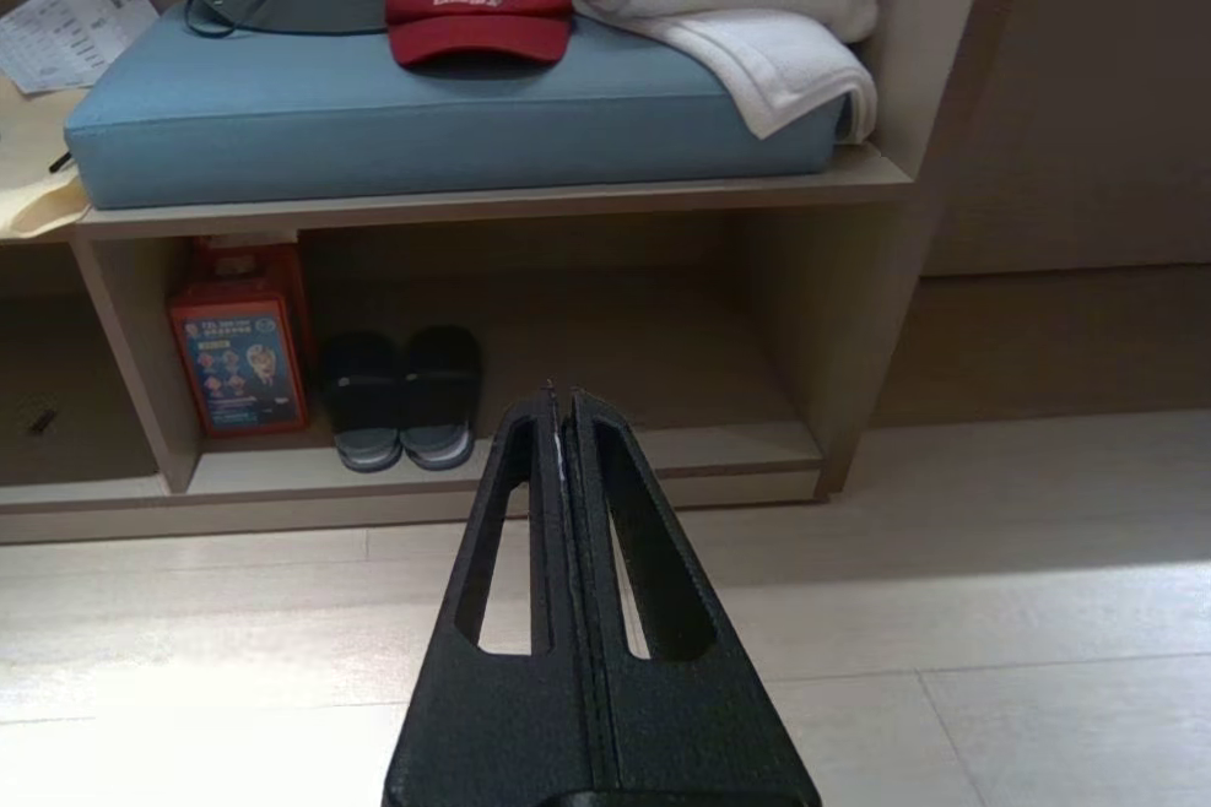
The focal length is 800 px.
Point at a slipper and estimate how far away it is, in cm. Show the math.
Pixel: (442, 388)
Opposite edges: (403, 396), (478, 400)
Apparent size = √((478 - 403)² + (400 - 396)²) = 75 px
True size ≈ 9.7 cm
Distance from the camera = focal length · true size / apparent size = 800 · 9.7 / 75 = 103.5 cm
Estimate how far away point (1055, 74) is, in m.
1.20
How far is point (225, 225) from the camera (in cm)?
75.0
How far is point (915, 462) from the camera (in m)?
1.08
